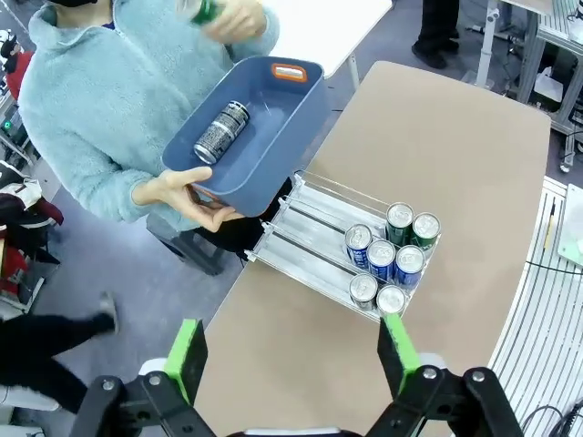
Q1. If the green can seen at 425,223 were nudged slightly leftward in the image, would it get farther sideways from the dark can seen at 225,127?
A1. No

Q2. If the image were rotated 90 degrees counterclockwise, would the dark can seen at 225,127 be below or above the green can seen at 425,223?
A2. Below

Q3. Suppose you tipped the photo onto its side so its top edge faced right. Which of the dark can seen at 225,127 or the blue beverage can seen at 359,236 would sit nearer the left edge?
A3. The blue beverage can

